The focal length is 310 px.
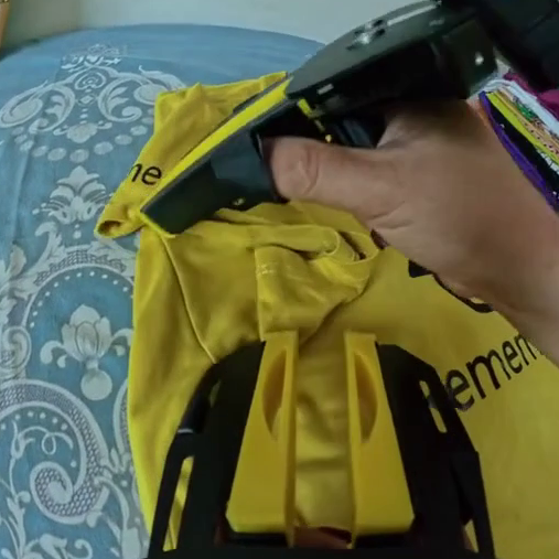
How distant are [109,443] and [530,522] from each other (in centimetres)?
42.7

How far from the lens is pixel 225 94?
1.478ft

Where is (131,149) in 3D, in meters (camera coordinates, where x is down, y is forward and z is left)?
(-0.164, 0.351, 0.181)

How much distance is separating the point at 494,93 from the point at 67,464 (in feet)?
4.19

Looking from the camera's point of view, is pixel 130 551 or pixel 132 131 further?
pixel 132 131

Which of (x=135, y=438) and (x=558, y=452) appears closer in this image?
(x=135, y=438)

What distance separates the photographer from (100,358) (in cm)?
21.5

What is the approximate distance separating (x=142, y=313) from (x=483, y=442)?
0.34m

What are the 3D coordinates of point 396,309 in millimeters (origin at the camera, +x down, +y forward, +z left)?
(28, 305, -120)

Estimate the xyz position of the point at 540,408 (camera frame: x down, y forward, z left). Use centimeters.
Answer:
(15.3, 28.5, -33.9)

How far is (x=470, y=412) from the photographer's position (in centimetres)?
25.9

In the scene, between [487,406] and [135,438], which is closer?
[135,438]

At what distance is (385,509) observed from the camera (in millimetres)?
52

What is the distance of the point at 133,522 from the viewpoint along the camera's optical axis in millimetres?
155

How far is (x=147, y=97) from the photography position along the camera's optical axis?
42.2 cm

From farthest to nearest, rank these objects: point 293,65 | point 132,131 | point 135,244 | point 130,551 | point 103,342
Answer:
point 293,65 → point 132,131 → point 135,244 → point 103,342 → point 130,551

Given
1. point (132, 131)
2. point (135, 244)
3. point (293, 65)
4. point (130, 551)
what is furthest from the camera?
point (293, 65)

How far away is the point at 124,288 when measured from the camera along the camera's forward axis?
9.96 inches

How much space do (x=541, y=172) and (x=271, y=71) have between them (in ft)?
2.59

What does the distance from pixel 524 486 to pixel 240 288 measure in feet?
1.22

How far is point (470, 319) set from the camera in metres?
0.33

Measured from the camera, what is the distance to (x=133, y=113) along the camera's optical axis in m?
0.39

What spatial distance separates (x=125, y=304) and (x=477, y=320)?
0.39m
